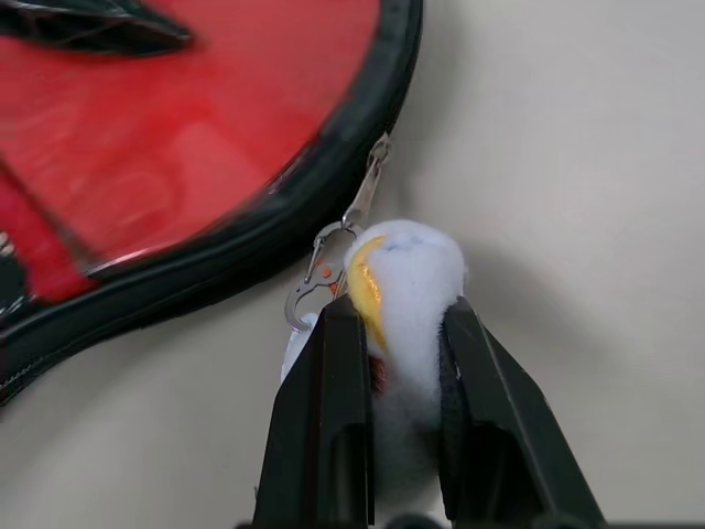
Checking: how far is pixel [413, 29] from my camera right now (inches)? Depth: 5.2 in.
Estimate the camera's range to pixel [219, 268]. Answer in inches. 4.4 in from the camera.
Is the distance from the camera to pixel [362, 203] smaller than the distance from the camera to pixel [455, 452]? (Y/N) N.
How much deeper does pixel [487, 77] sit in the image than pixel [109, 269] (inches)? Looks like 1.5 in.
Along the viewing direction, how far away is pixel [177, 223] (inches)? The camera is 4.5 in from pixel [177, 223].
